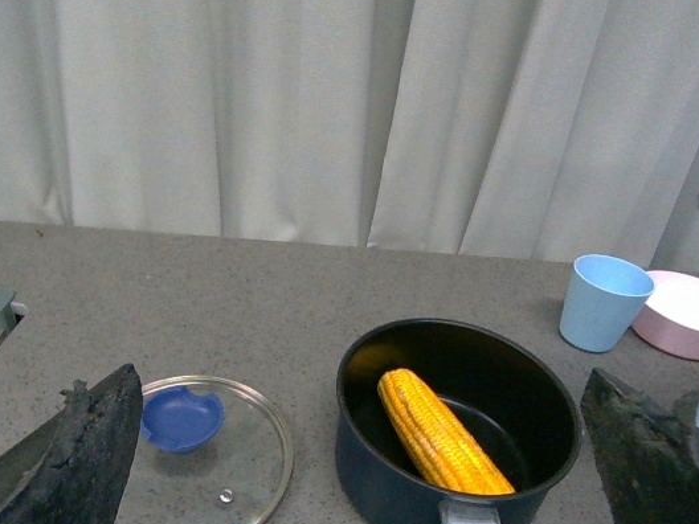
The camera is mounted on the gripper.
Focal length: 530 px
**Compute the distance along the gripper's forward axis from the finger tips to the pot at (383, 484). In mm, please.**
About 148 mm, forward only.

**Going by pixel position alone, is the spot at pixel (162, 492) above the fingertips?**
No.

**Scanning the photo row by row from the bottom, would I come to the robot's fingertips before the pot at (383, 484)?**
No.

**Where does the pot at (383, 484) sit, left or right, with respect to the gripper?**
Right for the pot at (383, 484).

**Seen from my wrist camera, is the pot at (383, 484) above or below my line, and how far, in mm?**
Estimate: 208 mm down.

